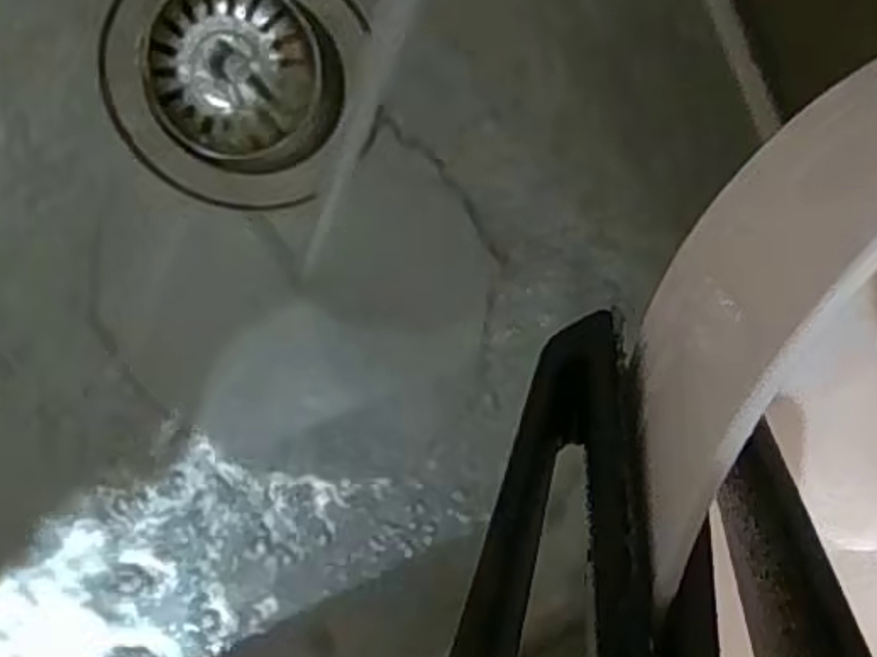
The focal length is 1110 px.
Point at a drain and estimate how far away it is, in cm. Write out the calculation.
Pixel: (231, 36)
Endpoints: (109, 18), (346, 118)
Size in pixels = √((346 - 109)² + (118 - 18)²) = 257 px
True size ≈ 10.5 cm
Depth = focal length · true size / size in pixels = 1110 · 10.5 / 257 = 45.4 cm
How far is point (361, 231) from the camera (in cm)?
47.9
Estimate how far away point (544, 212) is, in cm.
50.5
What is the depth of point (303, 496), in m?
0.456
